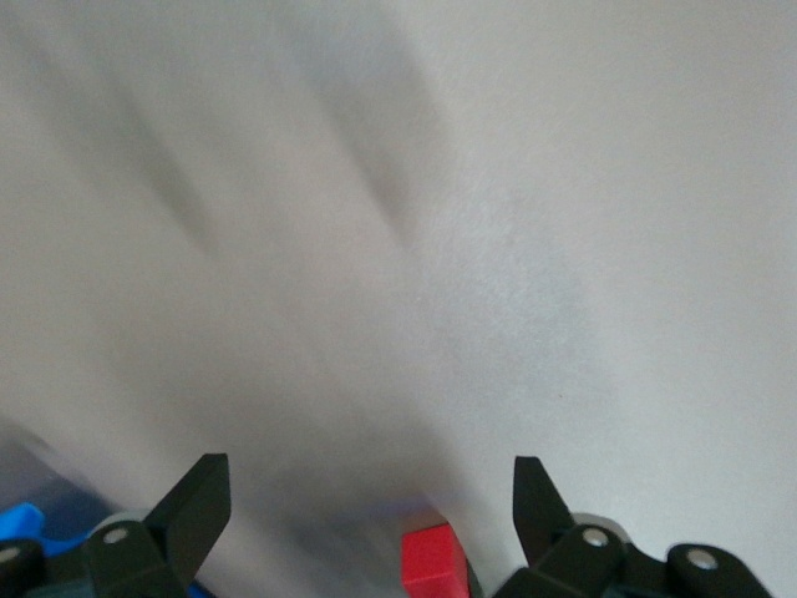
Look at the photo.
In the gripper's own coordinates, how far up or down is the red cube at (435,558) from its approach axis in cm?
down by 9.9 cm
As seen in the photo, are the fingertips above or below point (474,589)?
above
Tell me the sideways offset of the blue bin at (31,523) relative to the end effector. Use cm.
left by 18.0 cm
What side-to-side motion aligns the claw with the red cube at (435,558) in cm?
right by 3.0 cm
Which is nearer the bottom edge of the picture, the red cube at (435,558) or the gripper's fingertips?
the red cube at (435,558)
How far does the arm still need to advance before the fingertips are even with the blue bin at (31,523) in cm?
7.6 cm
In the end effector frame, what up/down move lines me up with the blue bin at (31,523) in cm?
down by 5.7 cm
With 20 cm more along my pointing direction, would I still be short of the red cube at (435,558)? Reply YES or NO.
NO
